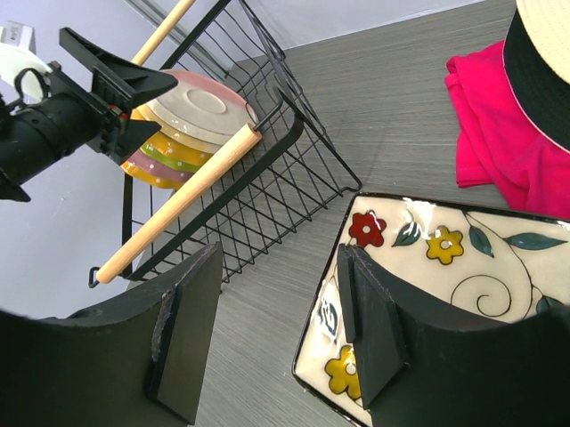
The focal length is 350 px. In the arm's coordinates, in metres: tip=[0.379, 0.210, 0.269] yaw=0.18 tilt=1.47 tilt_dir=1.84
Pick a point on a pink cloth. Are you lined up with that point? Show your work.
Pink cloth: at (503, 151)
Where the gripper would land, going straight down: (453, 349)
Gap right in the picture ~ 0.096 m
Gap up in the picture ~ 0.163 m
Picture right, in the arm's axes = (cos(yaw), sin(yaw)) = (cos(0.18), sin(0.18)) = (0.984, 0.179)
Picture up, in the arm's axes = (-sin(yaw), cos(yaw)) = (-0.179, 0.984)
Move = gap right * picture right + gap up * picture up = 0.096 * (0.984, 0.179) + 0.163 * (-0.179, 0.984) = (0.065, 0.178) m
New position = tip + move = (0.379, 0.210) + (0.065, 0.178) = (0.444, 0.388) m
Distance to move = sqrt(0.065**2 + 0.178**2) = 0.189 m
Lined up (within 0.02 m)? 0.189 >= 0.02, so no
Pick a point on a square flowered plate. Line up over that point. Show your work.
Square flowered plate: at (493, 262)
Where the gripper would land, going straight down: (453, 349)
Gap right in the picture ~ 0.059 m
Gap up in the picture ~ 0.053 m
Picture right, in the arm's axes = (cos(yaw), sin(yaw)) = (cos(0.18), sin(0.18)) = (0.984, 0.179)
Picture up, in the arm's axes = (-sin(yaw), cos(yaw)) = (-0.179, 0.984)
Move = gap right * picture right + gap up * picture up = 0.059 * (0.984, 0.179) + 0.053 * (-0.179, 0.984) = (0.049, 0.063) m
New position = tip + move = (0.379, 0.210) + (0.049, 0.063) = (0.428, 0.273) m
Distance to move = sqrt(0.049**2 + 0.063**2) = 0.080 m
Lined up already (within 0.02 m)? 0.080 >= 0.02, so no
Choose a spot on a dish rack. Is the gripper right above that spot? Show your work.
Dish rack: at (294, 173)
Where the gripper would land, going straight down: (453, 349)
Gap right in the picture ~ -0.165 m
Gap up in the picture ~ 0.275 m
Picture right, in the arm's axes = (cos(yaw), sin(yaw)) = (cos(0.18), sin(0.18)) = (0.984, 0.179)
Picture up, in the arm's axes = (-sin(yaw), cos(yaw)) = (-0.179, 0.984)
Move = gap right * picture right + gap up * picture up = -0.165 * (0.984, 0.179) + 0.275 * (-0.179, 0.984) = (-0.212, 0.241) m
New position = tip + move = (0.379, 0.210) + (-0.212, 0.241) = (0.167, 0.451) m
Distance to move = sqrt((-0.212)**2 + 0.241**2) = 0.321 m
Lined up (within 0.02 m)? 0.321 >= 0.02, so no
